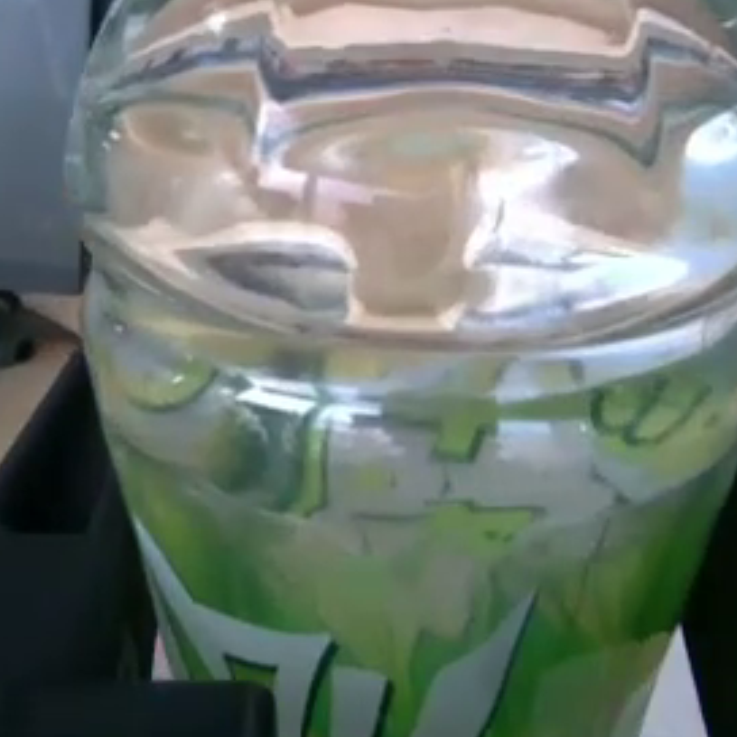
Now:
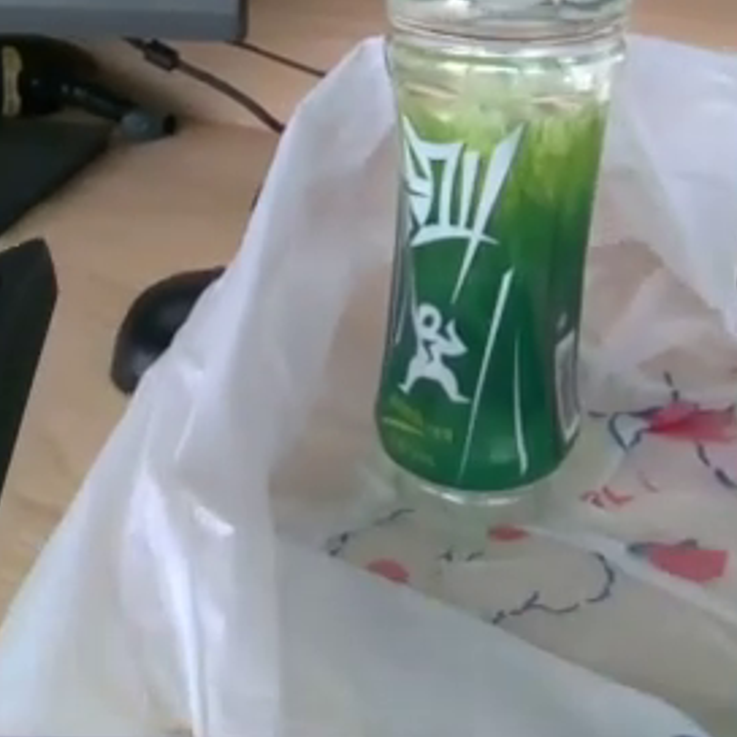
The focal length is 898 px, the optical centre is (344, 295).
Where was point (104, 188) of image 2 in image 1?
out of view
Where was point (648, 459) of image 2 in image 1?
out of view
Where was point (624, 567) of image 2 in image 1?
out of view
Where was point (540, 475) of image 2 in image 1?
out of view
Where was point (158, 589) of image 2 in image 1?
out of view
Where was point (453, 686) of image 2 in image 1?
out of view
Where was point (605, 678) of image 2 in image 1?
out of view
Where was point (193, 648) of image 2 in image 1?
out of view
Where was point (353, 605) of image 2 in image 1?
out of view
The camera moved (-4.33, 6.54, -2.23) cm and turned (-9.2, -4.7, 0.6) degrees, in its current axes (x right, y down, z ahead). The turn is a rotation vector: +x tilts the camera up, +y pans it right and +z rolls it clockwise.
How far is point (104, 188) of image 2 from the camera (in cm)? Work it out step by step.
Match in image 1: out of view, so can't triangulate
Estimated depth ~ 57.1 cm
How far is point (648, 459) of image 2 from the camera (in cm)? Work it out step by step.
Match in image 1: out of view, so can't triangulate
Estimated depth ~ 32.4 cm
